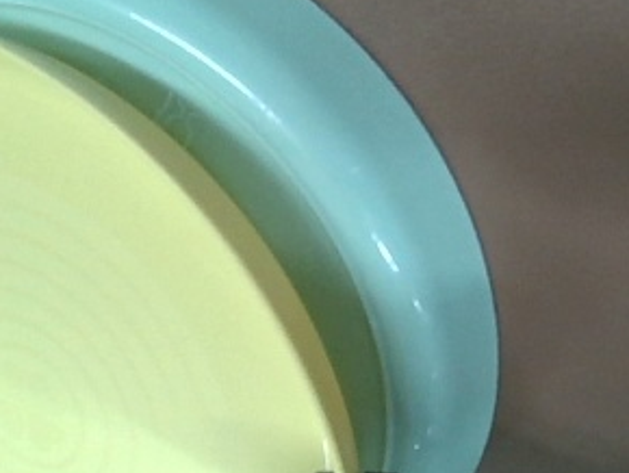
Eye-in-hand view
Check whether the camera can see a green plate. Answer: Yes
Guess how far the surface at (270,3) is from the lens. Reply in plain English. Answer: The camera is 15.8 cm from the surface at (270,3).
